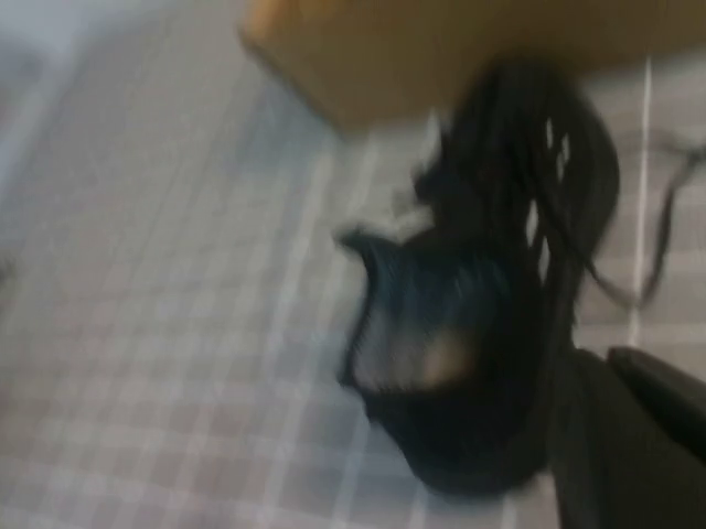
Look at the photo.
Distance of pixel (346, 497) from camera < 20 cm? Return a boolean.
False
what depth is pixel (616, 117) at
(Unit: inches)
15 in
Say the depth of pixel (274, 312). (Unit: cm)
47 cm
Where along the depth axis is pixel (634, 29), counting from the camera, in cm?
37 cm
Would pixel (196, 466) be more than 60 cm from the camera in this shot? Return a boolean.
False
